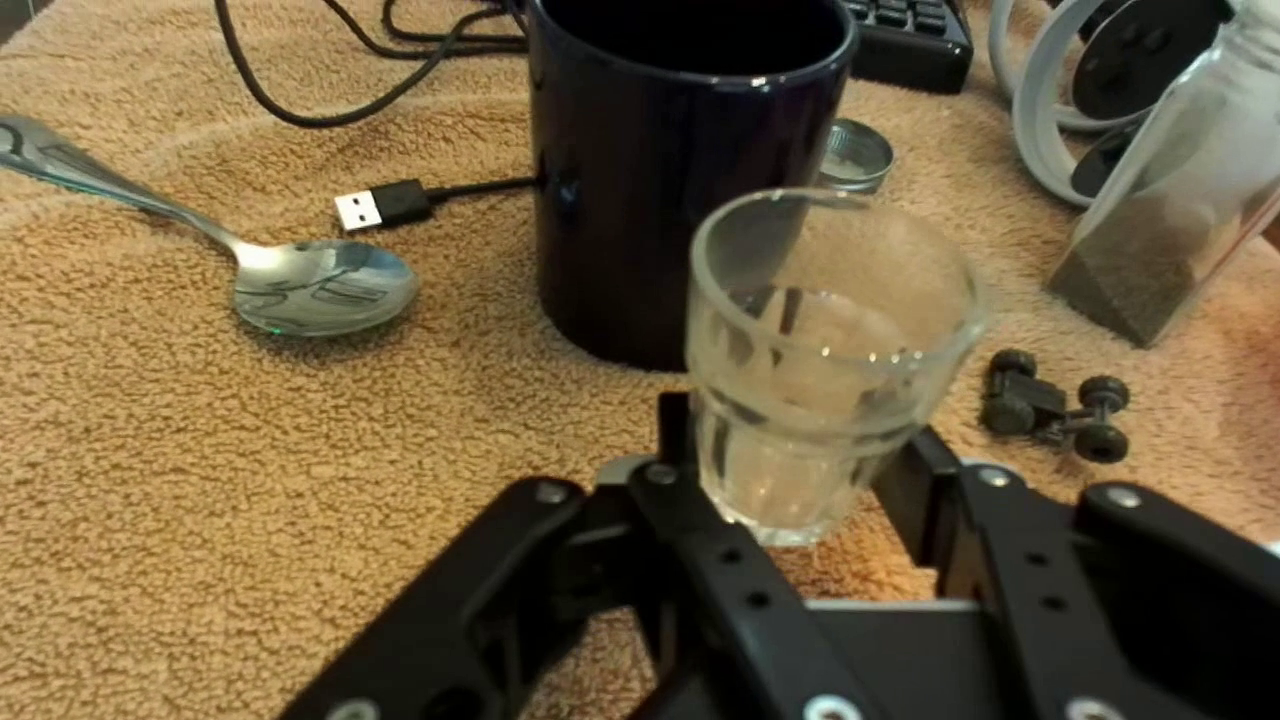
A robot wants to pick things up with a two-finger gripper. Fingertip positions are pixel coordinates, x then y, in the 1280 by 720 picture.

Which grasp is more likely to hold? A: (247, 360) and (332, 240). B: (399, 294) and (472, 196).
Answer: A

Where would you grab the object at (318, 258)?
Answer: [[275, 402], [374, 224]]

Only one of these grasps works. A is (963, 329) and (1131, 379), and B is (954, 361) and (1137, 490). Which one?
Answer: B

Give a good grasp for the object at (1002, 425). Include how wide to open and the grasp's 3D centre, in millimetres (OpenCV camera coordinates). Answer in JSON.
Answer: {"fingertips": [[1041, 477], [1046, 364]], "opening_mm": 47, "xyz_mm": [119, 16, 219]}

